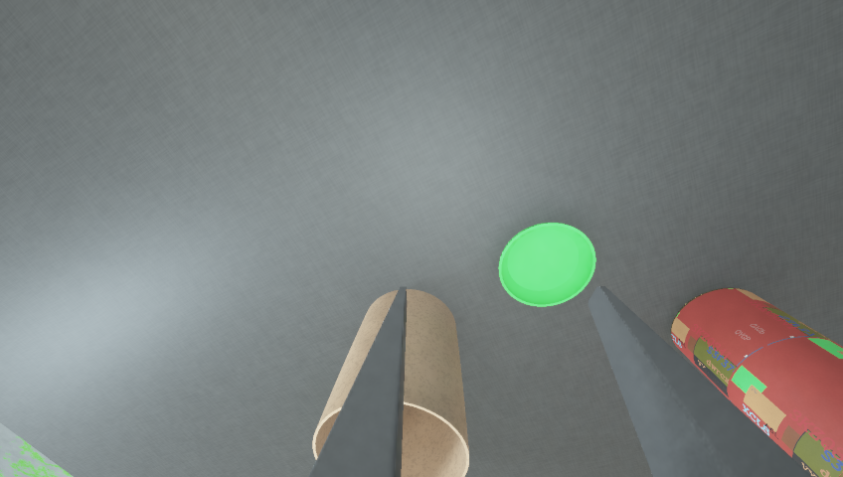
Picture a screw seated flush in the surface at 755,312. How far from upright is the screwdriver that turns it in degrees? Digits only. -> 90
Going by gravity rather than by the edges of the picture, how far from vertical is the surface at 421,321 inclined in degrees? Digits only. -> 2
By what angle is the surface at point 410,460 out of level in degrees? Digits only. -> 89
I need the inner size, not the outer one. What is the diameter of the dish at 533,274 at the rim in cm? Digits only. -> 6
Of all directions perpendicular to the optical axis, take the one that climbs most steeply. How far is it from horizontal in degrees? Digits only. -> 23
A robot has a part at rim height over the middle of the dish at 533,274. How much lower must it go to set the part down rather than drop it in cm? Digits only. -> 1
